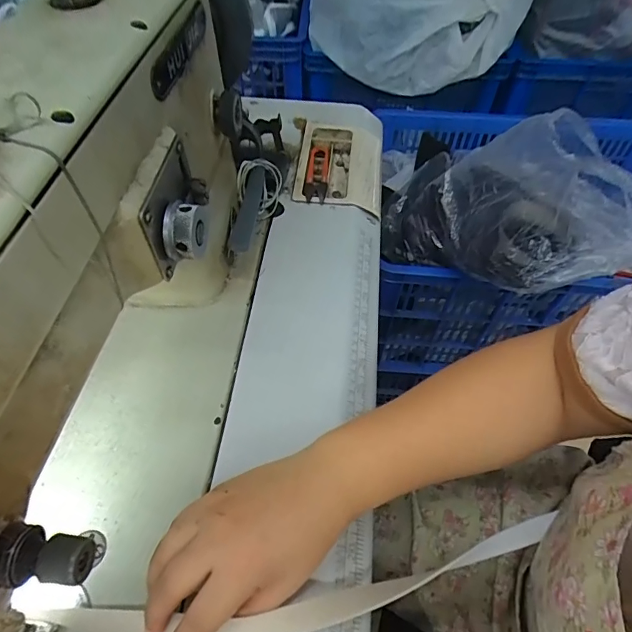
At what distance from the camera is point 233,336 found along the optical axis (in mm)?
405

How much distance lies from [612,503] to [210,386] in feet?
0.94

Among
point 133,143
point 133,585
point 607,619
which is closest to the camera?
point 607,619

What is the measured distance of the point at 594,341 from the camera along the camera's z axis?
0.28 meters

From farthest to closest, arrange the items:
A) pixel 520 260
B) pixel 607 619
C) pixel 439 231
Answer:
pixel 439 231, pixel 520 260, pixel 607 619

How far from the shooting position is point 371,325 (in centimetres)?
43.1

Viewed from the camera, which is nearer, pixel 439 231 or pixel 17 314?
pixel 17 314

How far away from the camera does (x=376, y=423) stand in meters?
0.30

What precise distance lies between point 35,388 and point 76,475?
6.39 inches

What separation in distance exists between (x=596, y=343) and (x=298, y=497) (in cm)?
21.0

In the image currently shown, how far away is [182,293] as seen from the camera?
1.368 ft

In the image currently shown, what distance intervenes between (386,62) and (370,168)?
0.79 m

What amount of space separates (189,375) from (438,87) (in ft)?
3.76

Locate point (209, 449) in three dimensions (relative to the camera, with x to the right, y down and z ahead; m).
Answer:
(-0.082, 0.103, 0.343)

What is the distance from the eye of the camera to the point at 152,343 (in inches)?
15.71

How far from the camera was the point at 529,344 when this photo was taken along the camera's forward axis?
331 mm

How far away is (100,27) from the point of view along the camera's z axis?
24.7 centimetres

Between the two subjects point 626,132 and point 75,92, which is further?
point 626,132

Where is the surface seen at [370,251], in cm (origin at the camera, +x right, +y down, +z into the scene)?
(5.9, -7.0, 48.4)

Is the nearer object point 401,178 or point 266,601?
point 266,601

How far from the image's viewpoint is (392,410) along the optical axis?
1.032 ft

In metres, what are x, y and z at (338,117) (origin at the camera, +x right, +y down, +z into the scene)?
(0.031, -0.278, 0.624)

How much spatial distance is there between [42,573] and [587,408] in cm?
33.1
